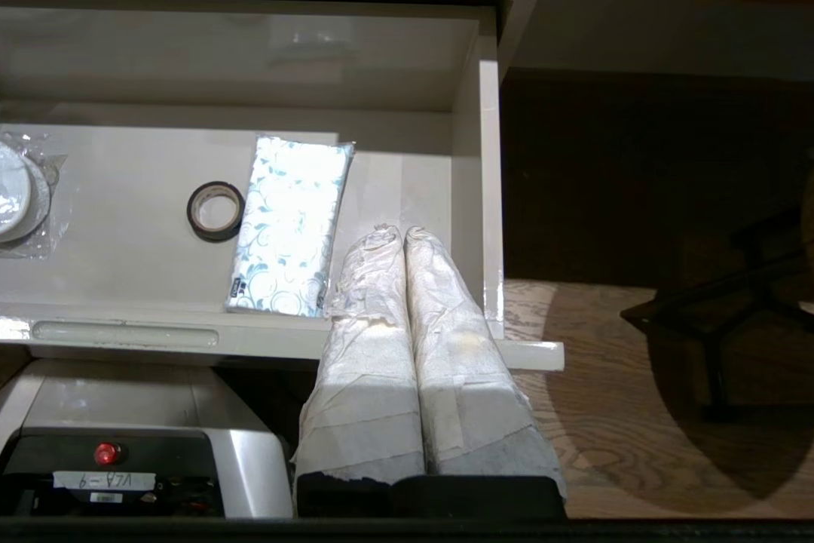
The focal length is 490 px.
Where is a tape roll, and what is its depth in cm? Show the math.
Pixel: (215, 189)
Opposite edges: (215, 181), (215, 241)
Size in pixels = 241 − 181 = 60 px
Real size ≈ 7.0 cm
Distance = focal length × real size / size in pixels = 490 × 7.0 / 60 = 57.2 cm
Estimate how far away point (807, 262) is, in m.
0.553
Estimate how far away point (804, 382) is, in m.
0.890
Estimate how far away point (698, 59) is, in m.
0.916
